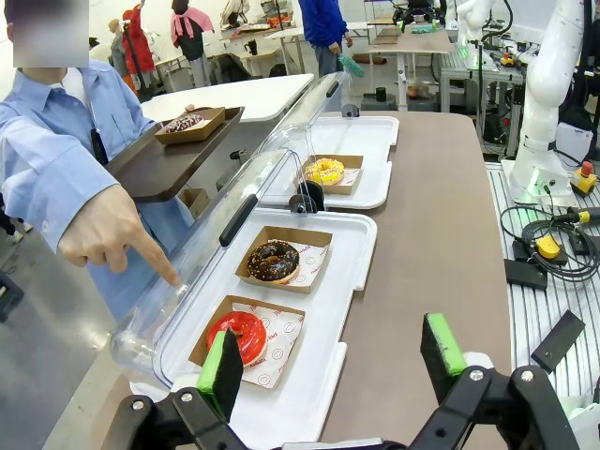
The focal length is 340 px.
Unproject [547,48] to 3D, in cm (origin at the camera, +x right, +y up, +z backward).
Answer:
(61.1, 44.6, -58.4)

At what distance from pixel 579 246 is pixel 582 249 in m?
0.014

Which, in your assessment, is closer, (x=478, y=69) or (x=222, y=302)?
(x=222, y=302)

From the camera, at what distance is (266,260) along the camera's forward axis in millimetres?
593

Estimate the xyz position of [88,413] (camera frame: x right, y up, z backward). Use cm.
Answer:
(-103.3, -90.2, -126.5)

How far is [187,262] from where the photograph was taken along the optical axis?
0.402 m

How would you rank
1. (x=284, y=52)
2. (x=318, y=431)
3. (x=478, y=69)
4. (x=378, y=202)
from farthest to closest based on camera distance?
(x=284, y=52)
(x=478, y=69)
(x=378, y=202)
(x=318, y=431)

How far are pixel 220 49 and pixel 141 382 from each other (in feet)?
14.175

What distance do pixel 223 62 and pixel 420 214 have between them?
157.61 inches

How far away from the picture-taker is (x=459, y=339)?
446 millimetres

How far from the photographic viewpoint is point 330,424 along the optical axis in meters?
0.391

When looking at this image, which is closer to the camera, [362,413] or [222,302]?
[362,413]

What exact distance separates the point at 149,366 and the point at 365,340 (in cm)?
30.5

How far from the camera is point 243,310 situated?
0.538 m

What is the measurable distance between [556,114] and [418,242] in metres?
0.593

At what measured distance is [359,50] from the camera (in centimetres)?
350.8

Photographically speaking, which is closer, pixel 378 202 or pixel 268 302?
pixel 268 302

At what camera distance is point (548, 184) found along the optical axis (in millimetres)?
798

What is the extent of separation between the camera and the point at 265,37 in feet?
10.795

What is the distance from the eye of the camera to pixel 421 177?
0.760 metres

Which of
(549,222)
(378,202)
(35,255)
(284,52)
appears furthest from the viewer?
(284,52)

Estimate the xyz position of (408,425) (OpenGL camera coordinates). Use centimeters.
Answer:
(13.9, -24.9, -37.0)

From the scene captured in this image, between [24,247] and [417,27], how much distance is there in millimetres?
4226
